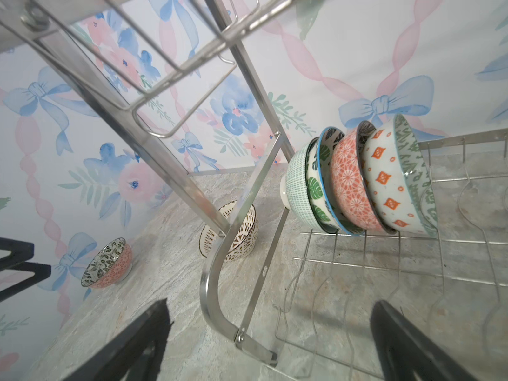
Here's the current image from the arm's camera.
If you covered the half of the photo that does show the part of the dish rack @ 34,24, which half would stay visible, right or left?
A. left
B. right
B.
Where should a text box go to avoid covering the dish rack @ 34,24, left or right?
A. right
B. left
A.
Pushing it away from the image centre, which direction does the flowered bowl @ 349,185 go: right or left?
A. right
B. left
A.
